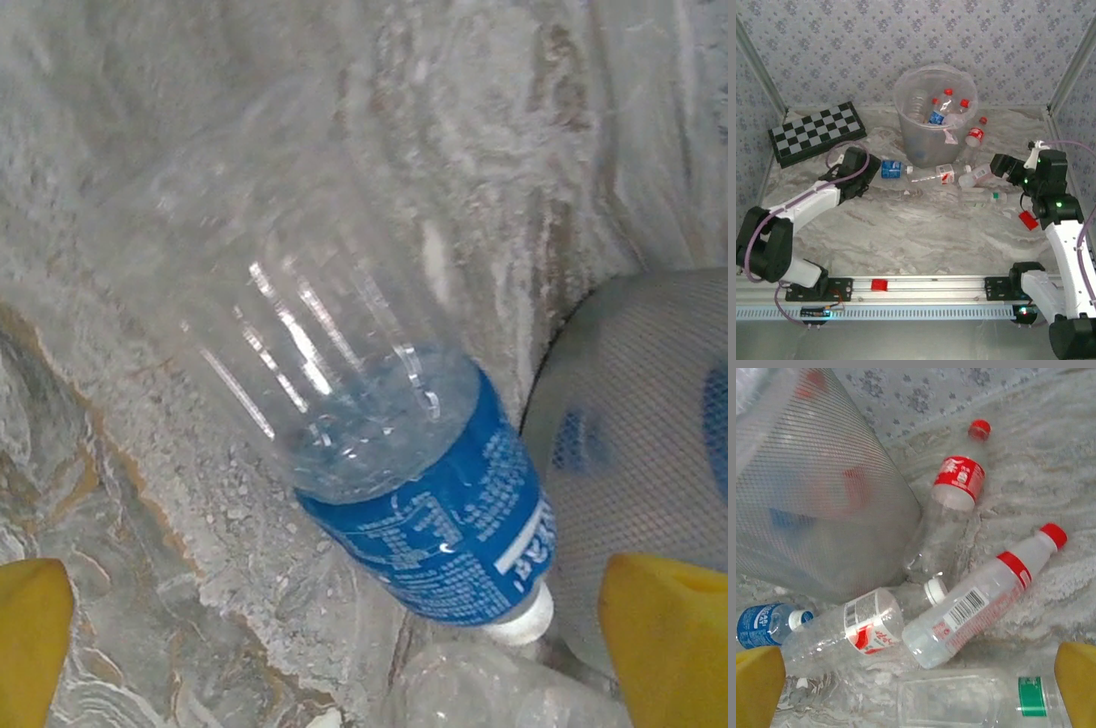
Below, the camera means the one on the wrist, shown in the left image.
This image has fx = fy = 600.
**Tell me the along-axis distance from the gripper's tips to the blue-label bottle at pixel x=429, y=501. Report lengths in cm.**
Roughly 5.9 cm.

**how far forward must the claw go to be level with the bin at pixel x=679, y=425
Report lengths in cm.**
12.0 cm or so.

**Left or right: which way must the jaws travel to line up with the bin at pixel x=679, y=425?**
I'm going with right.

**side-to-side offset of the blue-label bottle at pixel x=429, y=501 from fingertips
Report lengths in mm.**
26 mm to the right to line up with the blue-label bottle at pixel x=429, y=501.

